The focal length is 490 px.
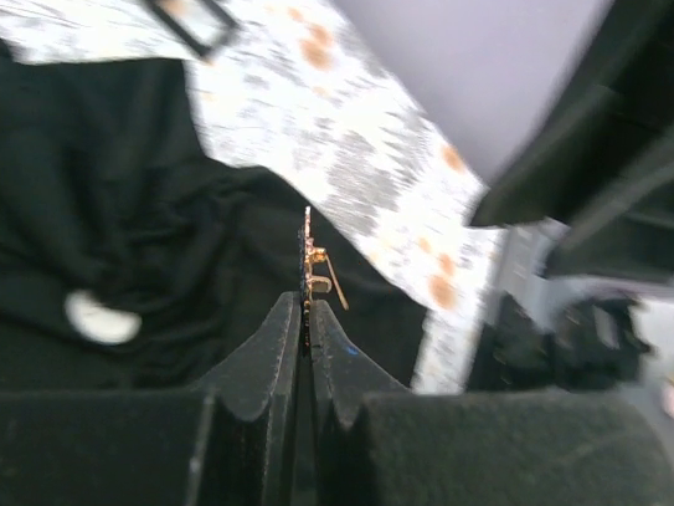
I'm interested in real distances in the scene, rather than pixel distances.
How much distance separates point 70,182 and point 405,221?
35.5 centimetres

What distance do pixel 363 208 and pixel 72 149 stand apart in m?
0.285

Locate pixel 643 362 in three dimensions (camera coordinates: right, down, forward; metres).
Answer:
(0.272, 0.097, 0.445)

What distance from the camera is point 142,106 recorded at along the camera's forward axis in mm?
355

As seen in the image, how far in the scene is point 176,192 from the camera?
1.094 feet

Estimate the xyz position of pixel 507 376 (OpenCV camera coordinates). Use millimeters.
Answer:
(185, 134, 542)

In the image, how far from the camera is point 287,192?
16.83 inches

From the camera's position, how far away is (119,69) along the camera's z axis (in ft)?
1.192

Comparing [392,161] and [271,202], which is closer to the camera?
[271,202]

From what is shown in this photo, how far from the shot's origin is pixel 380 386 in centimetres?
8.2

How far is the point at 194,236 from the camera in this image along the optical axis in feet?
1.083

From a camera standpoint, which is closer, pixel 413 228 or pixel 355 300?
pixel 355 300

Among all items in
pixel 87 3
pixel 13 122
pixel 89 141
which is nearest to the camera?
pixel 13 122

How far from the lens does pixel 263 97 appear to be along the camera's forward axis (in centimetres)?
47.1

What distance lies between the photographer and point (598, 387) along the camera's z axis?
464 millimetres

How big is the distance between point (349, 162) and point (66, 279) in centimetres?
32.2

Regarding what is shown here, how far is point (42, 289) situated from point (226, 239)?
0.390 ft

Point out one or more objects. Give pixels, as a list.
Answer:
- brooch [312,264]
